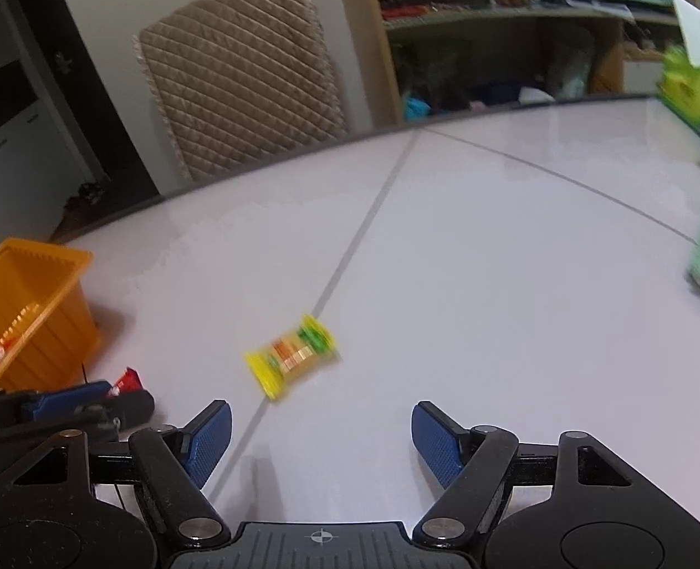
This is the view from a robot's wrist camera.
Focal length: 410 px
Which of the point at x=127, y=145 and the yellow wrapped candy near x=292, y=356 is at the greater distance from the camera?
The point at x=127, y=145 is deeper.

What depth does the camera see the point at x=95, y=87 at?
About 222.8 centimeters from the camera.

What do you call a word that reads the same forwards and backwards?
A palindrome

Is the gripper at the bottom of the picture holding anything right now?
No, its jaws are open and empty.

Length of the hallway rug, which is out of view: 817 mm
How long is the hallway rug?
The hallway rug is 817 mm long.

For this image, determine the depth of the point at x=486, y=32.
Around 101.5 centimeters.

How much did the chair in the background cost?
The photo can't tell me what the chair cost.

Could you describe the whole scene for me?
An open black gripper with blue pads reaches over a white table marked with thin grey lines, where a small yellow packet lies. An orange basket sits at the left edge, near another dark gripper-like part and a bit of something red. Behind the table are a chair with a quilted beige cover and some cluttered shelves.

